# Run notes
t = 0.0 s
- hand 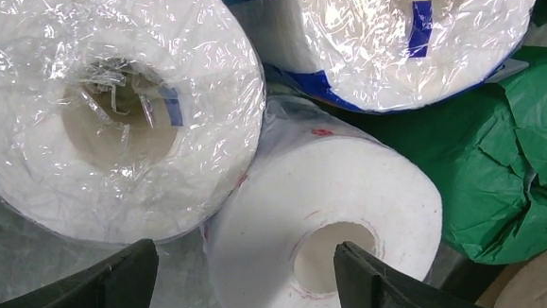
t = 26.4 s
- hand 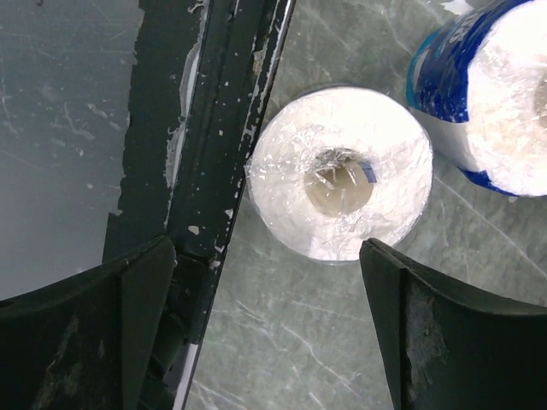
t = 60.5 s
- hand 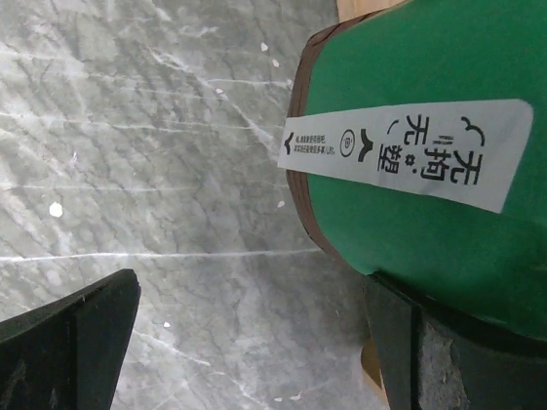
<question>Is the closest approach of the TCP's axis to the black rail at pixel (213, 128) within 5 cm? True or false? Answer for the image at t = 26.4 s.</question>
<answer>false</answer>
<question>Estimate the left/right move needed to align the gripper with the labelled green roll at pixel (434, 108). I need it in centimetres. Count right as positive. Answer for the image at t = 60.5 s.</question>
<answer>4.4</answer>
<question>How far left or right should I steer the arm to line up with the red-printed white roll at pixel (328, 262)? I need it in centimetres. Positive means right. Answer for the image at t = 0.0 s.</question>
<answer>3.5</answer>
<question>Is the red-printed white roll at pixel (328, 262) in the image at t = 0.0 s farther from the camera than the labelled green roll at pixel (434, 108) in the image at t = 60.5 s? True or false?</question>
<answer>true</answer>
